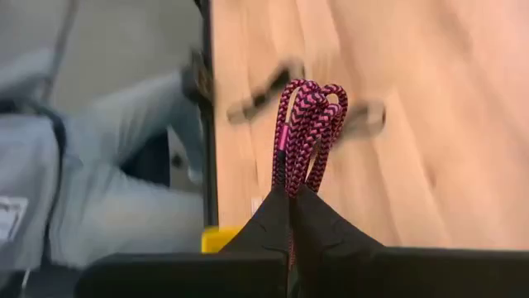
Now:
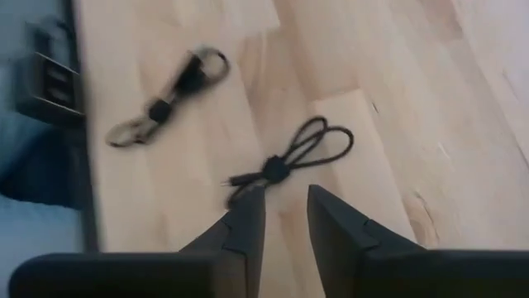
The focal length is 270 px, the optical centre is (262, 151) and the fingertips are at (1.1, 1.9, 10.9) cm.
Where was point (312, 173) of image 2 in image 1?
[356, 143]
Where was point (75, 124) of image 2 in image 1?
[207, 107]
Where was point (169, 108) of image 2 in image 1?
[264, 97]
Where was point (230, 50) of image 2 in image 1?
[307, 64]
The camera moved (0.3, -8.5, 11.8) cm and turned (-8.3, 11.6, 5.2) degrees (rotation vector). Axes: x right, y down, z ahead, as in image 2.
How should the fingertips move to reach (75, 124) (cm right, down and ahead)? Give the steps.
Same point in image 1: (207, 107)
Lens distortion: small
Without the rotation = (207, 107) rotated by (8.3, -11.6, -5.2) degrees = (137, 69)
Shift in x = 137 - 75 = 62 px
Pixels from centre = 137 - 262 = -125 px
Depth = (focal length * move right - pixels from centre * move ahead) / shift = (270 * 0.3 - (-125) * 11.8) / 62 = (81 - (-1475)) / 62 = 1556 / 62 = 25.1 cm
Right of the camera ~ -17.6 cm
Down from the camera ~ -2.5 cm
Offset = (right, down, depth) - fingertips = (-17.6, -2.5, 25.1) - (1.1, 1.9, 10.9) = (-18.7, -4.4, 14.2) cm
Between the fingers? no
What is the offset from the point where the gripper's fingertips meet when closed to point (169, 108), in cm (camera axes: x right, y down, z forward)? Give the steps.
Same point in image 1: (264, 97)
Lens distortion: small
Without the rotation = (264, 97) rotated by (8.3, -11.6, -5.2) degrees = (200, 56)
Shift in y = 56 - 108 = -52 px
Pixels from centre = 56 - 151 = -95 px
Depth = (focal length * move down - pixels from centre * move ahead) / shift = (270 * (-8.5) - (-95) * 11.8) / (-52) = (-2295 - (-1121)) / (-52) = -1174 / (-52) = 22.6 cm
Right of the camera = (x - centre x) * depth / focal length = (169 - 262) * 22.6 / 270 = -7.8 cm
Down from the camera = (y - centre y) * depth / focal length = (108 - 151) * 22.6 / 270 = -3.6 cm
Offset = (right, down, depth) - fingertips = (-7.8, -3.6, 22.6) - (1.1, 1.9, 10.9) = (-8.9, -5.5, 11.7) cm
Between the fingers? no
